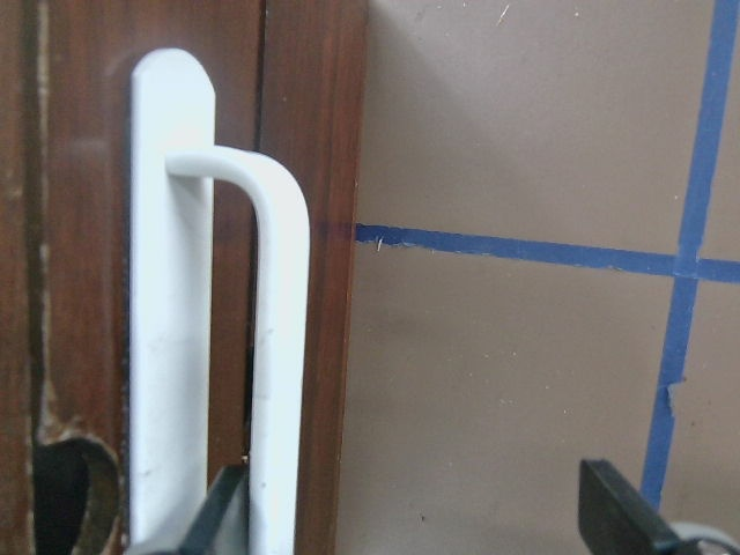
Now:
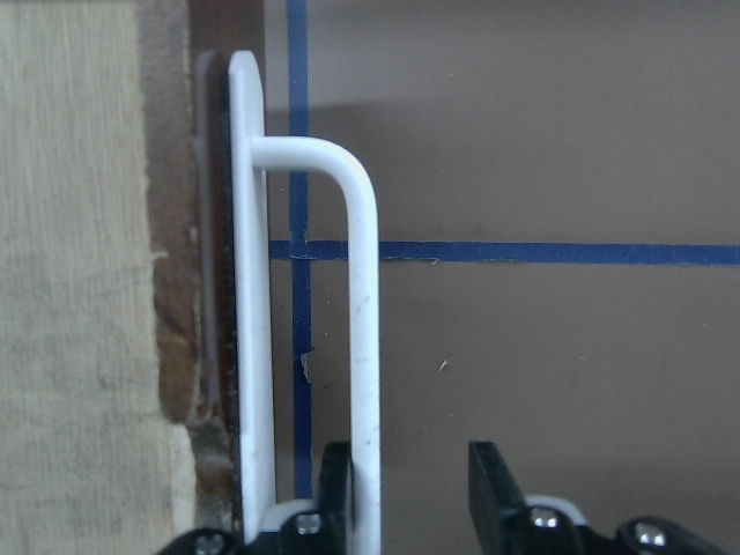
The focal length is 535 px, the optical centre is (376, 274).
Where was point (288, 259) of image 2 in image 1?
[670, 276]
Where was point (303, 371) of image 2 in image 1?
[669, 403]
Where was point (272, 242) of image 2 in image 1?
[650, 255]
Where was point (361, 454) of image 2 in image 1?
moved
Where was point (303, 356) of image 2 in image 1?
[671, 387]
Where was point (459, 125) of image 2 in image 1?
out of view
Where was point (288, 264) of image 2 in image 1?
[669, 282]
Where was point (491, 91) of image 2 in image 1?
out of view
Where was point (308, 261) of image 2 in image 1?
[695, 281]
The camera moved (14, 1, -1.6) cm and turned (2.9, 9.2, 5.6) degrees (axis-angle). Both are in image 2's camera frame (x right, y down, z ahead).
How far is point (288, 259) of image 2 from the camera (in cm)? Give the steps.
Match in image 1: (670, 276)
Lens distortion: small
Corrected for the turn = (670, 276) rotated by (-2.9, -9.2, -5.6) degrees = (567, 279)
Shift in x = 567 − 288 = 279 px
Pixels from centre = 567 − 376 = 191 px
Depth = (focal length × move right − pixels from centre × move ahead) / shift = (535 × 14 − 191 × (-1.6)) / 279 = (7490 − (-305.6)) / 279 = 7795.6 / 279 = 27.9 cm
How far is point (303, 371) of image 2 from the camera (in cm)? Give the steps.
Match in image 1: (669, 403)
Lens distortion: small
Corrected for the turn = (669, 403) rotated by (-2.9, -9.2, -5.6) degrees = (580, 398)
Shift in x = 580 − 303 = 277 px
Pixels from centre = 580 − 376 = 204 px
Depth = (focal length × move right − pixels from centre × move ahead) / shift = (535 × 14 − 204 × (-1.6)) / 277 = (7490 − (-326.4)) / 277 = 7816.4 / 277 = 28.2 cm
